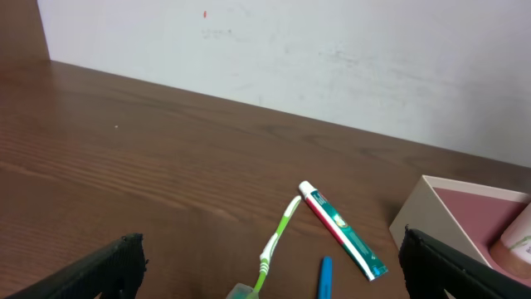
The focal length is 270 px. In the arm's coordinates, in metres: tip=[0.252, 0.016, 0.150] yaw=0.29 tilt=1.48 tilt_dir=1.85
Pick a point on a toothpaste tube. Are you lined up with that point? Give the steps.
Toothpaste tube: at (373, 268)
Spot straight below the gripper: below the picture
Error right in the picture ≈ 0.151 m
Error up in the picture ≈ 0.118 m
Picture right, in the arm's axes = (cos(yaw), sin(yaw)) = (cos(0.29), sin(0.29)) = (0.958, 0.286)
Picture up, in the arm's axes = (-sin(yaw), cos(yaw)) = (-0.286, 0.958)
Move = error right × picture right + error up × picture up = 0.151 × (0.958, 0.286) + 0.118 × (-0.286, 0.958) = (0.111, 0.156) m
Goal = tip + move = (0.252, 0.016) + (0.111, 0.156) = (0.363, 0.172) m
Distance to move = √(0.111² + 0.156²) = 0.191 m
Lined up (within 0.02 m)? 0.191 ≥ 0.02, so no
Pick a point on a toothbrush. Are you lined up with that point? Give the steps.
Toothbrush: at (266, 256)
Spot straight below the gripper: below the picture
Error right in the picture ≈ 0.034 m
Error up in the picture ≈ 0.116 m
Picture right, in the arm's axes = (cos(yaw), sin(yaw)) = (cos(0.29), sin(0.29)) = (0.958, 0.286)
Picture up, in the arm's axes = (-sin(yaw), cos(yaw)) = (-0.286, 0.958)
Move = error right × picture right + error up × picture up = 0.034 × (0.958, 0.286) + 0.116 × (-0.286, 0.958) = (-0.001, 0.121) m
Goal = tip + move = (0.252, 0.016) + (-0.001, 0.121) = (0.251, 0.137) m
Distance to move = √((-0.001)² + 0.121²) = 0.121 m
Lined up (within 0.02 m)? 0.121 ≥ 0.02, so no
